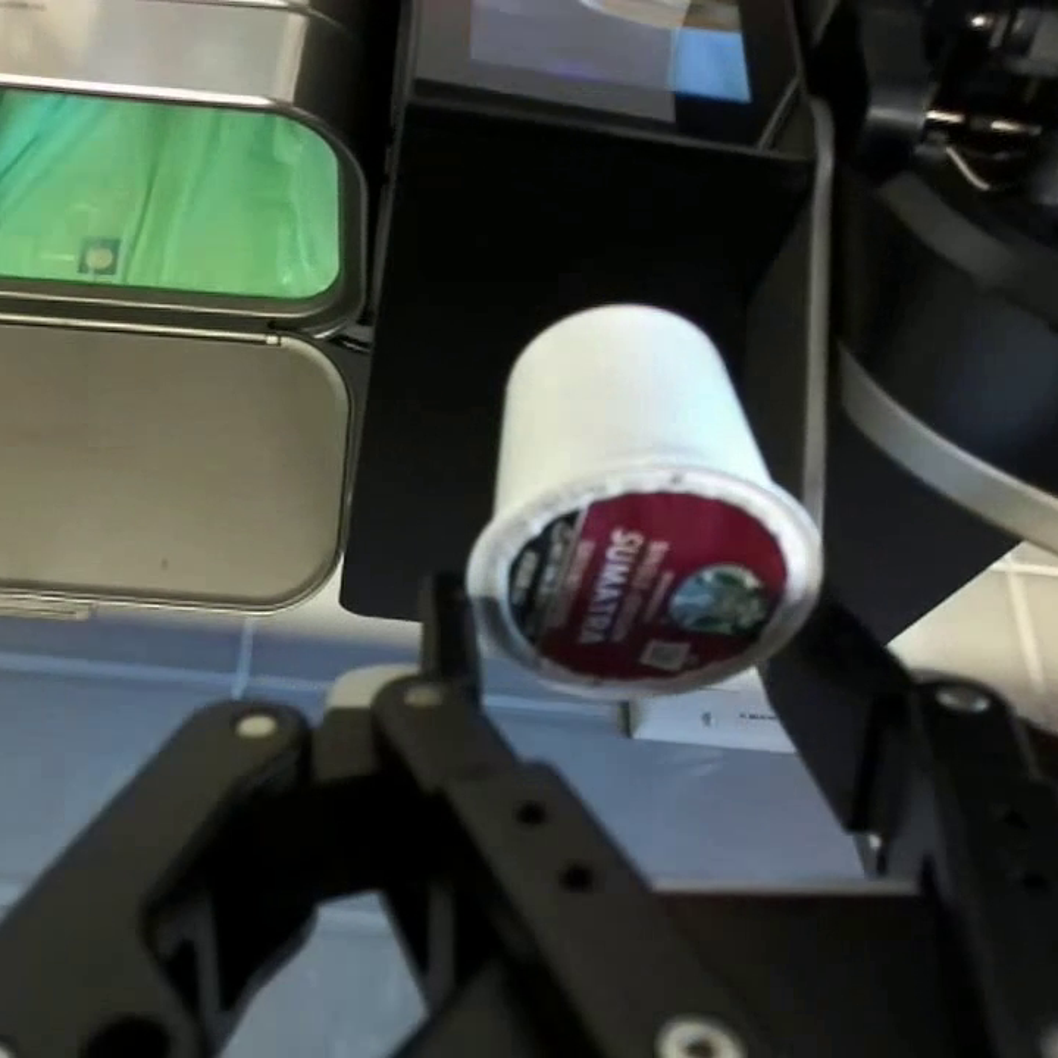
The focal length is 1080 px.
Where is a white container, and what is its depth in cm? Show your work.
Location: (648, 548)
Edges: (471, 597), (755, 438)
Span in the image = √((755 − 471)² + (597 − 438)²) = 325 px
Real span ≈ 4.5 cm
Distance from the camera = focal length × real span ÷ span in the image = 1080 × 4.5 ÷ 325 = 15.0 cm
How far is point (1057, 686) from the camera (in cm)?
57.3
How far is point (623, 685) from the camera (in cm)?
16.7
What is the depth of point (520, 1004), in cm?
8.2
